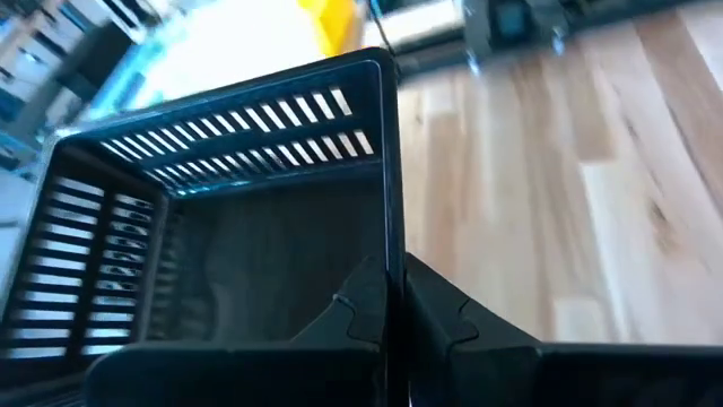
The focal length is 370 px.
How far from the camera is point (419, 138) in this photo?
0.498 meters

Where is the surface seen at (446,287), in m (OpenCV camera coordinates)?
(0.018, 0.018, 0.080)

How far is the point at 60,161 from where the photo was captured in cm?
17.5

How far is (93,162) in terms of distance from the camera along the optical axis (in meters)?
0.187

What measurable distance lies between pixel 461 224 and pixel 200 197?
280 millimetres

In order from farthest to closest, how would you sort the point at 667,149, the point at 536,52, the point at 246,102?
the point at 536,52, the point at 667,149, the point at 246,102

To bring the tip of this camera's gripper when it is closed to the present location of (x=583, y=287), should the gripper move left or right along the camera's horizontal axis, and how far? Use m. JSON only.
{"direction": "right", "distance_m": 0.186}

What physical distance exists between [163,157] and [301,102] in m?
0.088

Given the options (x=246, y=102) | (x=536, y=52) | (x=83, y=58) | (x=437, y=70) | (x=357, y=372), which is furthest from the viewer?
(x=83, y=58)

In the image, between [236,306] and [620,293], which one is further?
[620,293]

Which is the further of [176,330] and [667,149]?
[667,149]

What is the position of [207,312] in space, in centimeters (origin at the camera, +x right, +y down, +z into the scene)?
(-8.2, 5.5, 19.1)

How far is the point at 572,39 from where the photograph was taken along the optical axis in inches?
18.71

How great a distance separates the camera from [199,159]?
0.623 ft

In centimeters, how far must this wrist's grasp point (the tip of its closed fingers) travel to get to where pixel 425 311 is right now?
3.8

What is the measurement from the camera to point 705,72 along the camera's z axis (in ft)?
1.240

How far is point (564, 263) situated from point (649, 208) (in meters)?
0.092

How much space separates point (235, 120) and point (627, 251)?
343 millimetres

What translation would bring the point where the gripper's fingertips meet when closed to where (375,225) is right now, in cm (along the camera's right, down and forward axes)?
(-0.5, -1.0, 6.3)

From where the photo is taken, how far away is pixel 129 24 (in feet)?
11.089

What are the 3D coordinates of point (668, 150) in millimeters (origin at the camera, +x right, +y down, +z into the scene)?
(297, -54, 353)

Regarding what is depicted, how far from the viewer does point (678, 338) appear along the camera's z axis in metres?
0.279

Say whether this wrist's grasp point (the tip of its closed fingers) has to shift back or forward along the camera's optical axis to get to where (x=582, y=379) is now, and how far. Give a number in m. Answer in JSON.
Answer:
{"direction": "back", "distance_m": 0.074}

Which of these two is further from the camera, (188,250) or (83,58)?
(83,58)

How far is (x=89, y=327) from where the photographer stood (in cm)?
17.9

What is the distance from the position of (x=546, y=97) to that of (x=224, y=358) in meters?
0.498

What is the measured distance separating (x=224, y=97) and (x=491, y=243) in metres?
0.310
